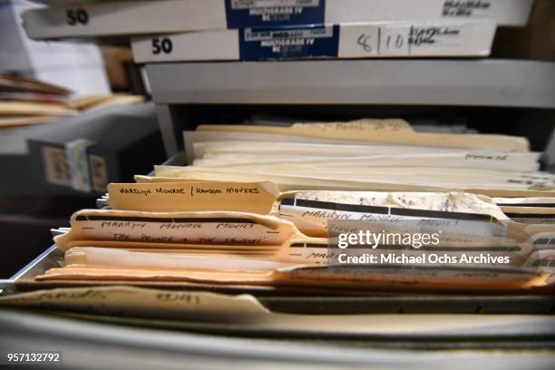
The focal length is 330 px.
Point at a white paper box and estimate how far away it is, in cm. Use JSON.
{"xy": [322, 42], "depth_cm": 31.2}
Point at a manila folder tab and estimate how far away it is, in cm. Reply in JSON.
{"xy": [176, 228], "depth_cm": 23.3}
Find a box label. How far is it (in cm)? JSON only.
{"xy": [288, 43], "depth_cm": 31.6}
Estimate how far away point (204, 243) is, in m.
0.241
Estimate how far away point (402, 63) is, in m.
0.310
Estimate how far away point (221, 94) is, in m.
0.341
